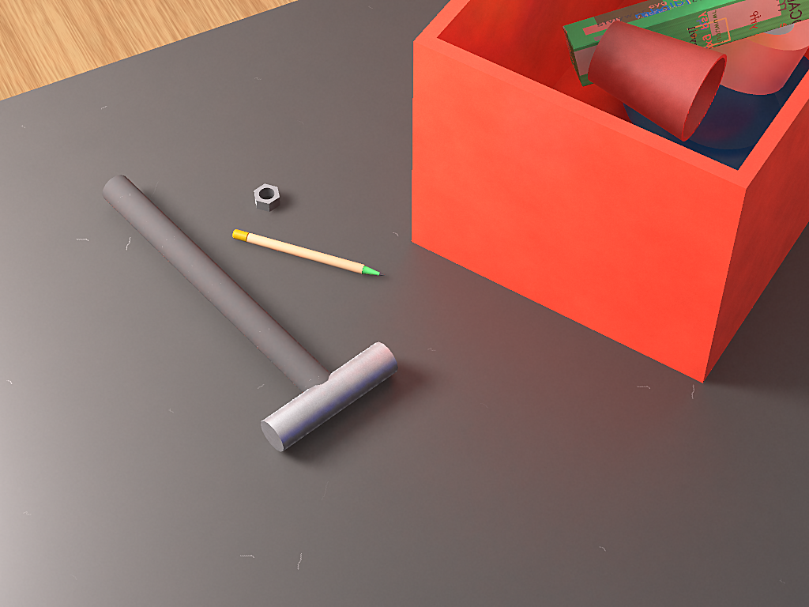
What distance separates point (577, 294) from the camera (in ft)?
4.641

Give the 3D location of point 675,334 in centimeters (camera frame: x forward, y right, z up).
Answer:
(138.1, 20.2, -2.3)

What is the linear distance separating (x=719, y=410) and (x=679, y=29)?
0.301m

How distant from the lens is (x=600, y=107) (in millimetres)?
1578

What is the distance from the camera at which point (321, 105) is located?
1.582 m

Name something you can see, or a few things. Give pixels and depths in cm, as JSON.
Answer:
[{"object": "nut", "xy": [269, 202], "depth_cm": 150.0}, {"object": "hammer", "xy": [257, 326], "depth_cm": 140.5}]

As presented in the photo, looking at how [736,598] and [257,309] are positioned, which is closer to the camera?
[736,598]

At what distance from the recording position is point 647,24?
4.752ft

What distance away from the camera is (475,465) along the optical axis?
135.7 centimetres

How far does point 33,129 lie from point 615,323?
20.54 inches

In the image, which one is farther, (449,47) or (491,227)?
(491,227)

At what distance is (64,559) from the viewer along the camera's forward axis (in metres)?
1.307

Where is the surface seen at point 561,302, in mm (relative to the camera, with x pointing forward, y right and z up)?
(1433, 121, 1)

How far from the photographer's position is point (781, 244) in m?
1.441

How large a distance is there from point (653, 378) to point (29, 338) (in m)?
0.478

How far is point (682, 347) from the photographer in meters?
1.388

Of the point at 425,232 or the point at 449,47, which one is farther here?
the point at 425,232

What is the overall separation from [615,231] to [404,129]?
29.0cm
